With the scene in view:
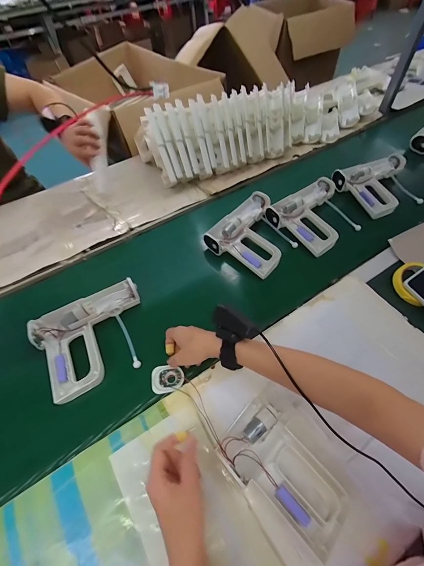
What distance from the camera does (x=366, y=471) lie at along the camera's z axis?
0.400 metres

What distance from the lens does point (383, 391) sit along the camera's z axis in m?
0.315

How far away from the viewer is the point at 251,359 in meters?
0.395

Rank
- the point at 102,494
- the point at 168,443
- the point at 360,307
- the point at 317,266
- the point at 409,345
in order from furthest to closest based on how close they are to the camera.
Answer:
1. the point at 317,266
2. the point at 360,307
3. the point at 409,345
4. the point at 102,494
5. the point at 168,443

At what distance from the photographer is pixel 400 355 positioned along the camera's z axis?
49.9 centimetres

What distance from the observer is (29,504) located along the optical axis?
39.9 cm

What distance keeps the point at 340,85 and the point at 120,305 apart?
136.0 cm

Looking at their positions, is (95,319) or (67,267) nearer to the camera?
(95,319)

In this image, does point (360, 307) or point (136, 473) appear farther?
point (360, 307)

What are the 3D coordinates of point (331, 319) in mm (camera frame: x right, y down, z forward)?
(241, 74, 552)

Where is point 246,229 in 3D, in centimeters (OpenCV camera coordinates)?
(8.9, -13.5, 69.7)

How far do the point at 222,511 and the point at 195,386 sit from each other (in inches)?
6.93

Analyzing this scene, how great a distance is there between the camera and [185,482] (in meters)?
0.327

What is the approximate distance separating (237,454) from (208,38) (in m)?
1.841

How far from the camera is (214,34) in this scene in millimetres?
1443

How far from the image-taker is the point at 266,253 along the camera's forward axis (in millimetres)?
663

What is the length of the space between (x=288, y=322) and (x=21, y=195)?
3.253 ft

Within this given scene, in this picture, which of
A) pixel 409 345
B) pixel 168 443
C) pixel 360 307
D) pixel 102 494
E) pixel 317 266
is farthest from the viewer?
pixel 317 266

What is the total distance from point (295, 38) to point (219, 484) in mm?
2938

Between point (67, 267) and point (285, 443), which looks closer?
point (285, 443)

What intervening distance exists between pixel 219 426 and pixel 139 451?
13.0cm

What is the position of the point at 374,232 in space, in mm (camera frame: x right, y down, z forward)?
(418, -128, 701)

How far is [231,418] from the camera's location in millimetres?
437
